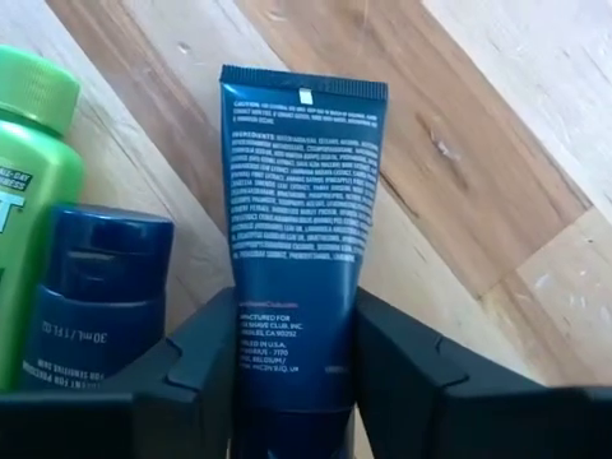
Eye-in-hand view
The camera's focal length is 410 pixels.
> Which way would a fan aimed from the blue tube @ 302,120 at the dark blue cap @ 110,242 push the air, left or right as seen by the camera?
left
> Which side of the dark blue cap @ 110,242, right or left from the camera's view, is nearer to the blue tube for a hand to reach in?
right
